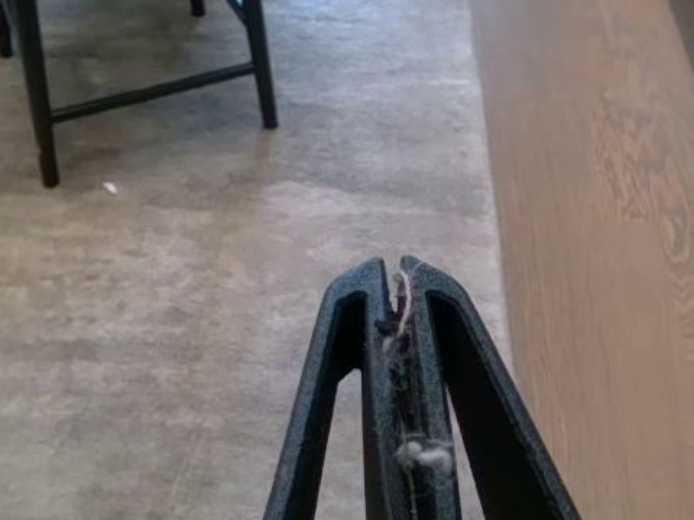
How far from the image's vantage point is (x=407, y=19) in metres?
1.949

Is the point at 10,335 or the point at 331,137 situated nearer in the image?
the point at 10,335

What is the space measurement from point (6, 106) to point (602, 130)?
1.073 meters

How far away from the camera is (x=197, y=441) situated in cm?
125.3

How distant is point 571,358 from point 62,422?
2.416ft

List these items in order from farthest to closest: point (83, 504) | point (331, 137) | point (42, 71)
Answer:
point (331, 137), point (42, 71), point (83, 504)

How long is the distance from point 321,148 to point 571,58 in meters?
0.569

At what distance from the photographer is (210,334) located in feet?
4.517

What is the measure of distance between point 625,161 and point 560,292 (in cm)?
35.1

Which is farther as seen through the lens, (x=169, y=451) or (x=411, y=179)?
(x=411, y=179)

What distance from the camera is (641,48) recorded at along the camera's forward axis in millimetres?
1934

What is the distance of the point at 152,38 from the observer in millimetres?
1848

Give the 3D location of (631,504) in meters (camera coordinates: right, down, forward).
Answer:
(0.376, 0.326, 1.236)

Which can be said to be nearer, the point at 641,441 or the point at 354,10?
the point at 641,441

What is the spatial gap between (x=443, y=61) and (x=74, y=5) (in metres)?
0.741

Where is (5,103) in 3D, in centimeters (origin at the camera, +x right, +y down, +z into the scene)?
(-61.6, -27.9, 169.8)

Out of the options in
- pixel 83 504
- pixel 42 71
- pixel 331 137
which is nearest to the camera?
pixel 83 504

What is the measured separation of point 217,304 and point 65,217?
0.310 m

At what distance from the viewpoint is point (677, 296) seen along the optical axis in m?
1.489

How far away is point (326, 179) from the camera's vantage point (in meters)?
1.613

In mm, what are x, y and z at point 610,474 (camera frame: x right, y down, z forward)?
(356, 292, 1265)

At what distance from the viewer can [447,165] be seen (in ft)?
5.449

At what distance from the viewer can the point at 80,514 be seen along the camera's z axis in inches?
46.08
